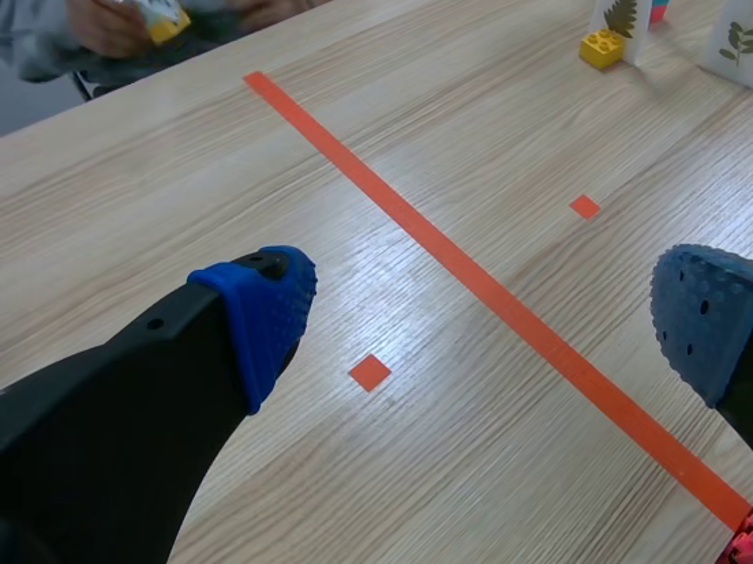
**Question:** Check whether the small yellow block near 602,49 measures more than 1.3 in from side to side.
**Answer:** yes

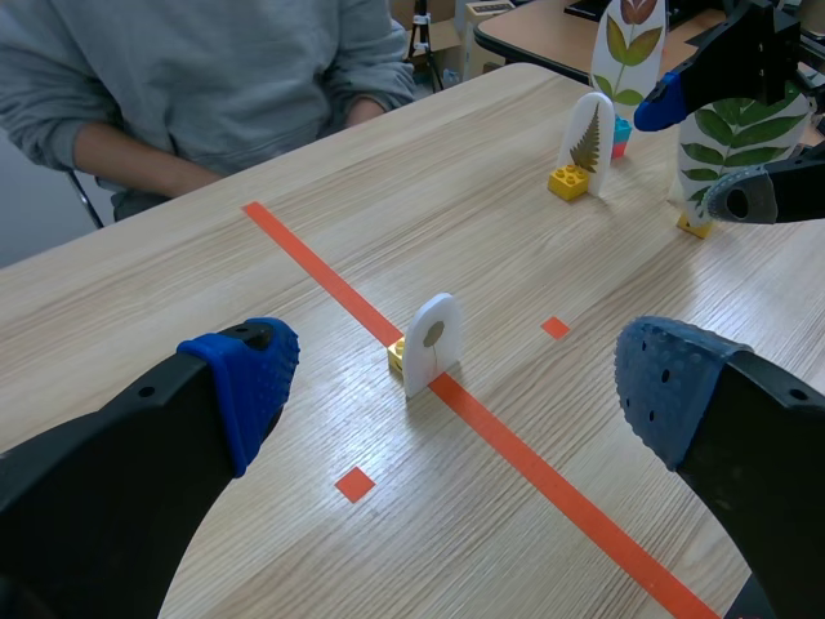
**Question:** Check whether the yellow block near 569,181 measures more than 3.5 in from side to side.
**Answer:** no

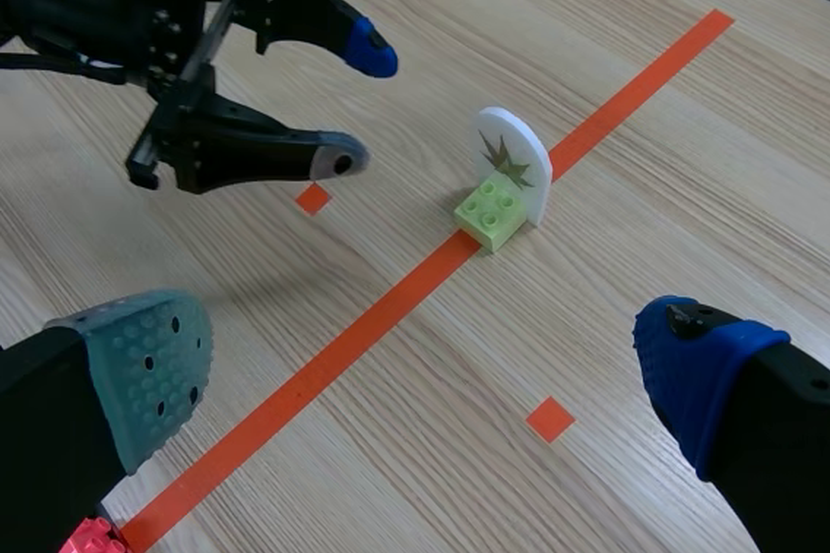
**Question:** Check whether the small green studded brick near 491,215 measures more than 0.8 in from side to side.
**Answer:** yes

